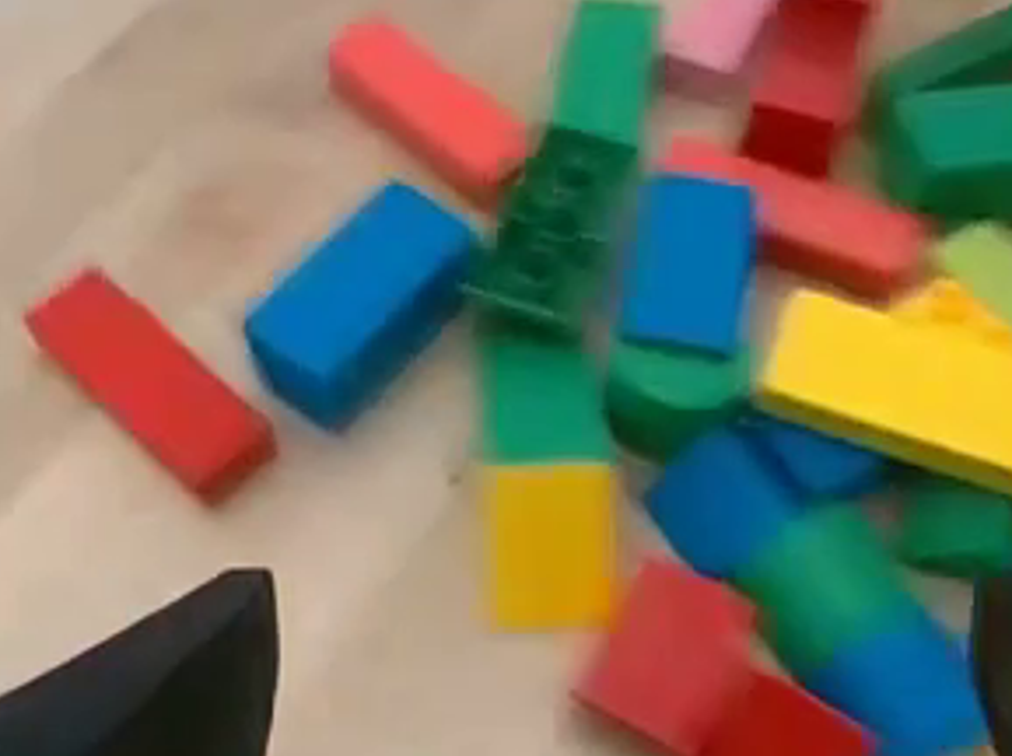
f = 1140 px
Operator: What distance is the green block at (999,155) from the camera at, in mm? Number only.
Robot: 309
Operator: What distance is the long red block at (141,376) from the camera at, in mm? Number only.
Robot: 294
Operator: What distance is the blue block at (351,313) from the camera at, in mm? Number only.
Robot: 285
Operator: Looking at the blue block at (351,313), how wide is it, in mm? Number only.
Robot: 38
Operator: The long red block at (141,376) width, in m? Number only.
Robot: 0.026
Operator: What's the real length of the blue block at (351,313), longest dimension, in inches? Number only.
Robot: 2.6
